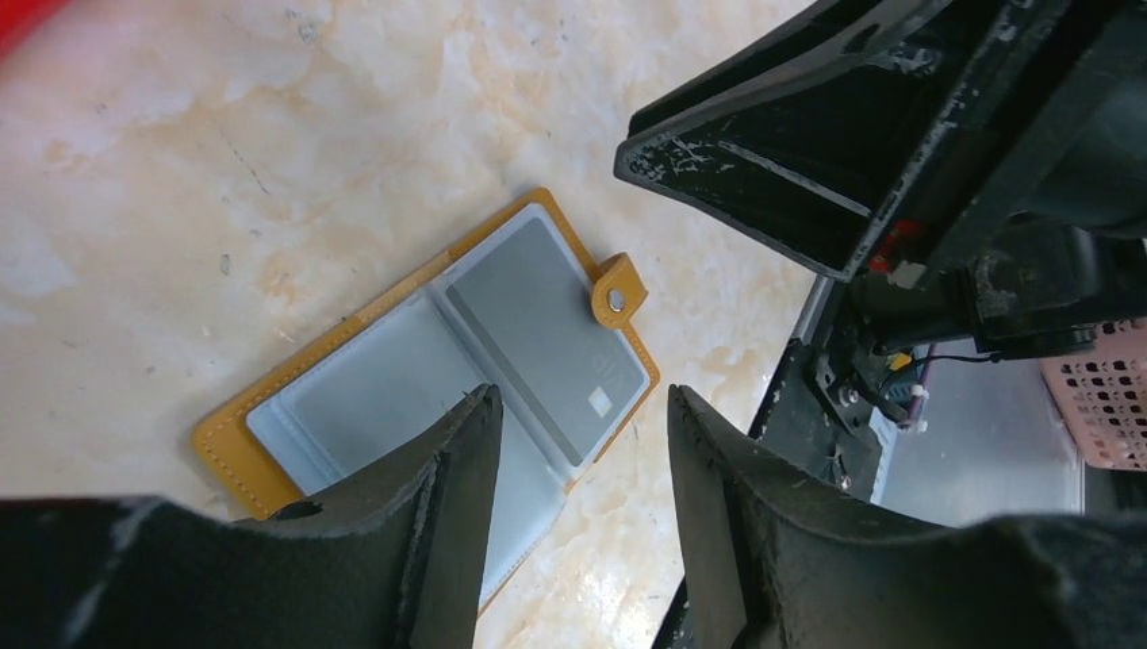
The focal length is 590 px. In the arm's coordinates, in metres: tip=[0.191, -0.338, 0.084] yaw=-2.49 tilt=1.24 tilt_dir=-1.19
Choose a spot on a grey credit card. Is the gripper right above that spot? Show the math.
Grey credit card: at (541, 318)
Spot straight below the gripper: (454, 425)
Error right in the image ~ 0.027 m
Error up in the image ~ 0.041 m
Image right, in the arm's axes = (cos(yaw), sin(yaw)) = (cos(-2.49), sin(-2.49)) = (-0.795, -0.606)
Image up, in the arm's axes = (-sin(yaw), cos(yaw)) = (0.606, -0.795)
Move = error right * image right + error up * image up = 0.027 * (-0.795, -0.606) + 0.041 * (0.606, -0.795) = (0.003, -0.049) m
Target = tip + move = (0.191, -0.338) + (0.003, -0.049) = (0.194, -0.387) m
Length of the move = sqrt(0.003**2 + (-0.049)**2) = 0.049 m
Lined up (within 0.02 m)? 0.049 >= 0.02, so no
